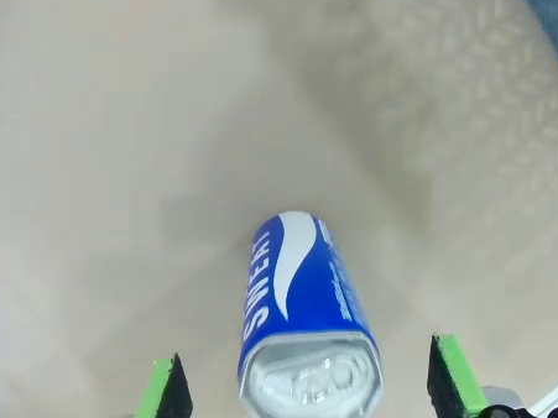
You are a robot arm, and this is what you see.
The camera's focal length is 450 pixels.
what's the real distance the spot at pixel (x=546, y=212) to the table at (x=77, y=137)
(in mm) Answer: 309 mm
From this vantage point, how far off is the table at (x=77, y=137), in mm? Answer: 249 mm
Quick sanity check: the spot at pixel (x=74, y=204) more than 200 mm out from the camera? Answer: yes
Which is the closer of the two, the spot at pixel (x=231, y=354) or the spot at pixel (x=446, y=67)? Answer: the spot at pixel (x=446, y=67)
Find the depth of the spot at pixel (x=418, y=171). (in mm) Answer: 261 mm
